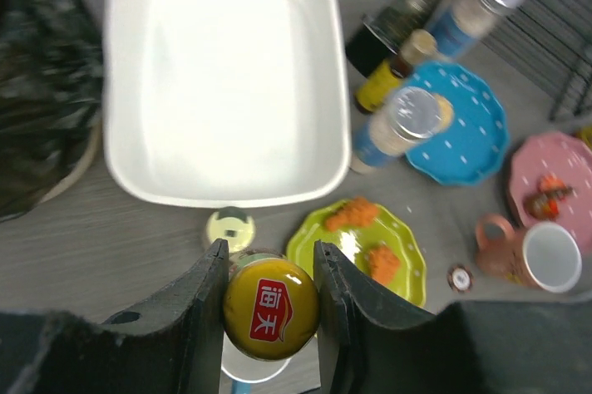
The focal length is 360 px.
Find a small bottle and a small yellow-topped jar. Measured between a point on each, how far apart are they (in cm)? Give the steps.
Small bottle: at (404, 124), depth ≈ 37.5 cm
Small yellow-topped jar: at (269, 303), depth ≈ 10.9 cm
Offset in the image plane ≈ 17.2 cm
Depth offset = 37.5 - 10.9 = 26.6 cm
Distance = sqrt(offset in the image plane^2 + depth offset^2) = sqrt(17.2^2 + 26.6^2) = 31.7 cm
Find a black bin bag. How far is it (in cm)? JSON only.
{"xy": [17, 50], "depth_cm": 21.9}
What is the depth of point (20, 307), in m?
0.40
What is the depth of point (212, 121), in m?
0.49
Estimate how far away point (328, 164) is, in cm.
45.8
